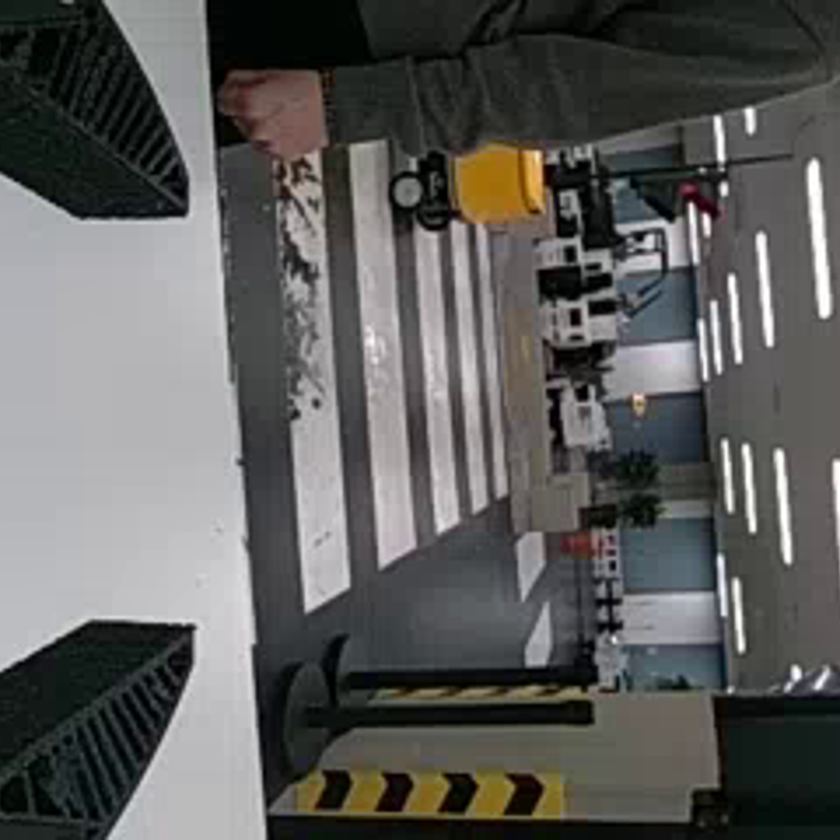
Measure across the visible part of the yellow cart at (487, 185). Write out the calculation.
Real size ≈ 76.5 cm
Edge pixels: (390, 196), (543, 180)
Apparent size = sqrt((543 - 390)^2 + (196 - 180)^2) = 154 px
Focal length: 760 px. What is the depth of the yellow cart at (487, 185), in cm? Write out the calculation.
Distance from the camera = focal length * real size / apparent size = 760 * 76.5 / 154 = 377.5 cm
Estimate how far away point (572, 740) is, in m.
2.410
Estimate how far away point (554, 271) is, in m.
9.144
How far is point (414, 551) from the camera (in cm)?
364.8
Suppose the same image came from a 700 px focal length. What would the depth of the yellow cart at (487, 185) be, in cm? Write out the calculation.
Distance from the camera = focal length * real size / apparent size = 700 * 76.5 / 154 = 347.7 cm
